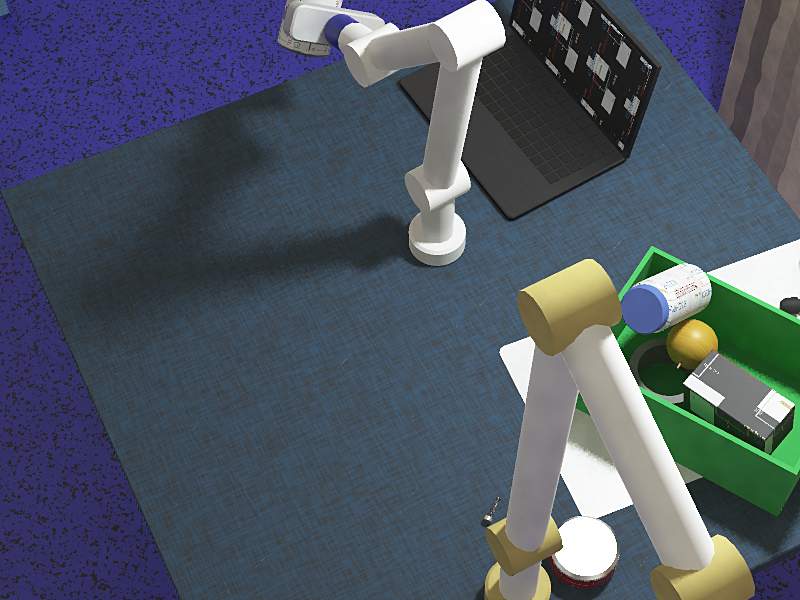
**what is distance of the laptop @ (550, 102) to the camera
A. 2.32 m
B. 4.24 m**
A

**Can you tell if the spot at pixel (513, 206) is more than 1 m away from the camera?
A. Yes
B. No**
A

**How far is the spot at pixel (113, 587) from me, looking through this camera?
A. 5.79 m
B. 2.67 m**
B

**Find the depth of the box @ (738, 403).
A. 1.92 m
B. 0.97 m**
A

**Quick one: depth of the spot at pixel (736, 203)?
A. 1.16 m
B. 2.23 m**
B

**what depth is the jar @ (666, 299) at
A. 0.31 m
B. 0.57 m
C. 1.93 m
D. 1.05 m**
C

